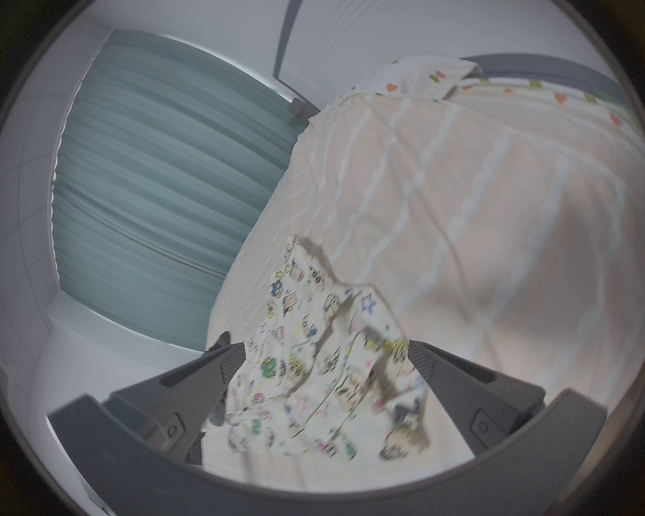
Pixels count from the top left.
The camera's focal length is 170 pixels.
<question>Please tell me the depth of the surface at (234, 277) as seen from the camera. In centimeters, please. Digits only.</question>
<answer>107.9</answer>
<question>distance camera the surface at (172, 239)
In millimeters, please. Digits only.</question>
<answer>1351</answer>
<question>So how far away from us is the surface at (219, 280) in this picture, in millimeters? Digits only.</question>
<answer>1718</answer>
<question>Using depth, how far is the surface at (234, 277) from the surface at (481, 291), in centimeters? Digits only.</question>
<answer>120.6</answer>
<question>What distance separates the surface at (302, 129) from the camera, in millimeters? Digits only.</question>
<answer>1266</answer>
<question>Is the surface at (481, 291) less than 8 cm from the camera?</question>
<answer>No.</answer>
